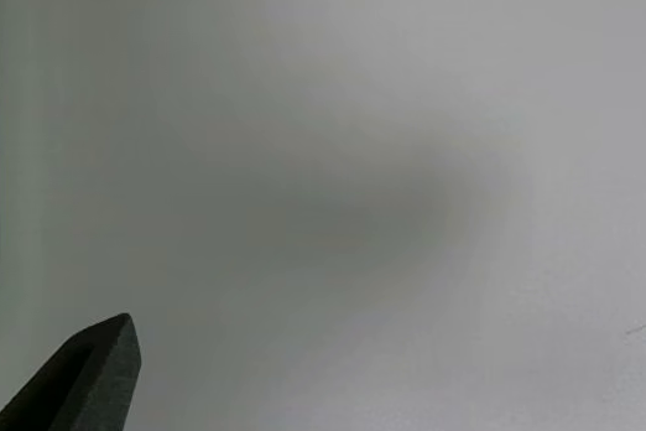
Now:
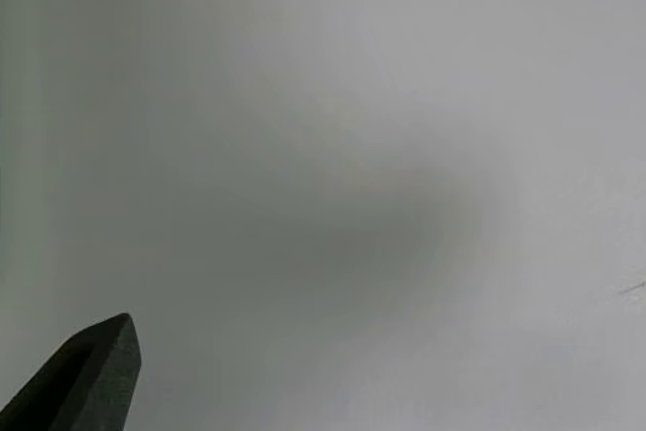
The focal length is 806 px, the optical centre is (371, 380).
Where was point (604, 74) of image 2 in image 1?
[616, 109]
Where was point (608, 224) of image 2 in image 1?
[617, 262]
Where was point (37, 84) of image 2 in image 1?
[36, 119]
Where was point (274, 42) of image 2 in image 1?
[278, 76]
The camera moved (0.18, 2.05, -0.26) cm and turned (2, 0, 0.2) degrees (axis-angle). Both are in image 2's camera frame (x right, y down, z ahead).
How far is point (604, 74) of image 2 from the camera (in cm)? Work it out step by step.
Match in image 1: (616, 109)
Lens distortion: small
With the camera's turn undone = (616, 109) rotated by (-2, 0, -0.2) degrees = (612, 139)
Shift in y = 139 − 74 = 65 px
Pixels from centre = 139 − 380 = -241 px
Depth = (focal length × move down − pixels from centre × move ahead) ÷ shift = (806 × 2.05 − (-241) × (-0.26)) ÷ 65 = (1652.3 − 62.66) ÷ 65 = 1589.64 ÷ 65 = 24.5 cm
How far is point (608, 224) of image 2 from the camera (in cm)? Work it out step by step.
Match in image 1: (617, 262)
Lens distortion: small
With the camera's turn undone = (617, 262) rotated by (-2, 0, -0.2) degrees = (616, 290)
Shift in y = 290 − 224 = 66 px
Pixels from centre = 290 − 380 = -90 px
Depth = (focal length × move down − pixels from centre × move ahead) ÷ shift = (806 × 2.05 − (-90) × (-0.26)) ÷ 66 = (1652.3 − 23.4) ÷ 66 = 1628.9 ÷ 66 = 24.7 cm
